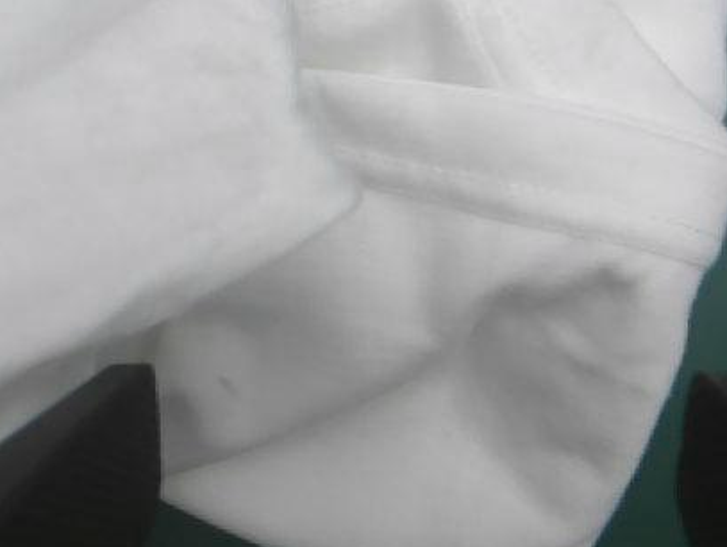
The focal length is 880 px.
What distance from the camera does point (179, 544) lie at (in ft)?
0.720

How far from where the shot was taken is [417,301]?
0.148 m

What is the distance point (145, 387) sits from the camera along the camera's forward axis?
0.119 meters

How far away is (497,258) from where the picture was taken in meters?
0.144

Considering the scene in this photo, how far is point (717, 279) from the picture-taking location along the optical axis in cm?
19.9

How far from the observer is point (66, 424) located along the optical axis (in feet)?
0.335

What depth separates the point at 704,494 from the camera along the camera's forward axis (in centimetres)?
11.3

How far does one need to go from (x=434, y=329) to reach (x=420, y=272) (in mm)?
10

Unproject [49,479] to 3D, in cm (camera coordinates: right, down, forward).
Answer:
(-3.1, 2.0, 9.3)

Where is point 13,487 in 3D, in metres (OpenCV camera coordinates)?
(-0.034, 0.020, 0.090)

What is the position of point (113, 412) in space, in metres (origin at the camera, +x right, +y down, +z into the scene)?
(-0.029, 0.016, 0.108)

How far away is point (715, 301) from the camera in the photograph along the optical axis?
0.659ft

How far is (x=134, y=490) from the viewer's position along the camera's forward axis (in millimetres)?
117
